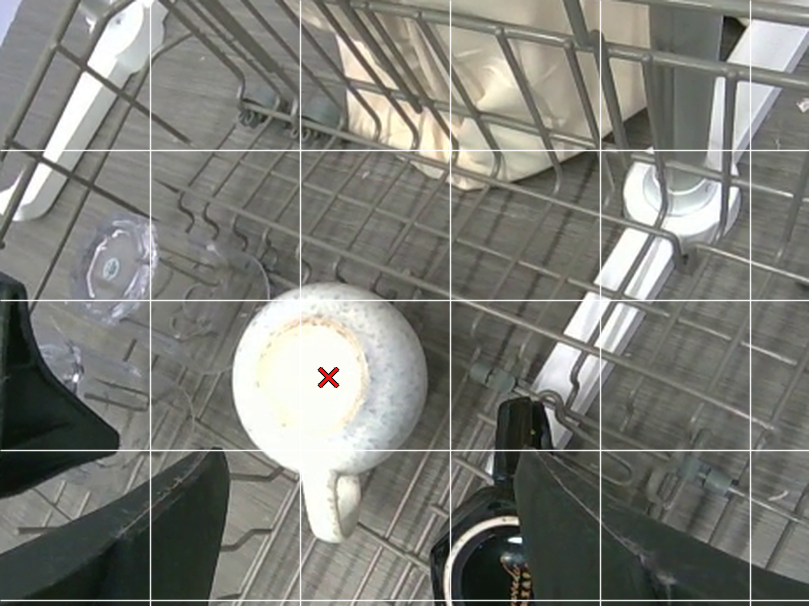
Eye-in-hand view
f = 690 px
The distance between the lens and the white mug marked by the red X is 30.7 centimetres.
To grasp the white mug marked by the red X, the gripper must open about 9.0 centimetres.
